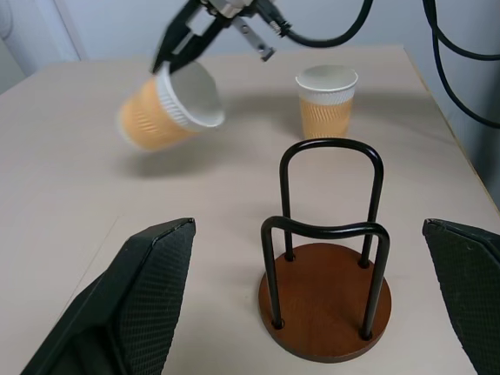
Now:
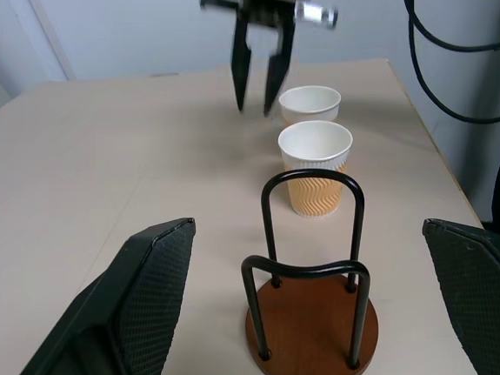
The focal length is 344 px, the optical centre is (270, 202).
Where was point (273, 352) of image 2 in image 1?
[286, 322]
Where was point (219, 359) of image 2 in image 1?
[231, 328]
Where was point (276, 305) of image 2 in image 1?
[289, 277]
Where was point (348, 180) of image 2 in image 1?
[368, 149]
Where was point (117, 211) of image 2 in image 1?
[131, 185]
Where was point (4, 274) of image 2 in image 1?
[20, 241]
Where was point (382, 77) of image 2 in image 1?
[398, 64]
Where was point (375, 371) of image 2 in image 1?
[387, 344]
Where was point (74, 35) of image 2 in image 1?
[89, 14]
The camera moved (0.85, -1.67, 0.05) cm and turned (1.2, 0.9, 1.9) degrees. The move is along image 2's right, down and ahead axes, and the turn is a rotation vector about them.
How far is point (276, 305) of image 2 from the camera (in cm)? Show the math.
In image 1: (289, 277)
Lens distortion: small
With the camera's turn undone = (289, 277) rotated by (-1.2, -0.9, -1.9) degrees = (286, 284)
Shift in y = 284 - 305 = -21 px
Pixels from centre = 284 - 202 = 82 px
Depth = (focal length · move down - pixels from centre · move ahead) / shift = (344 · (-1.67) - 82 · 0.05) / (-21) = (-574.48 - 4.1) / (-21) = -578.58 / (-21) = 27.6 cm
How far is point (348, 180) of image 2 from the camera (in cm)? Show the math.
In image 1: (368, 149)
Lens distortion: small
With the camera's turn undone = (368, 149) rotated by (-1.2, -0.9, -1.9) degrees = (360, 153)
Shift in y = 153 - 180 = -27 px
Pixels from centre = 153 - 202 = -49 px
Depth = (focal length · move down - pixels from centre · move ahead) / shift = (344 · (-1.67) - (-49) · 0.05) / (-27) = (-574.48 - (-2.45)) / (-27) = -572.03 / (-27) = 21.2 cm
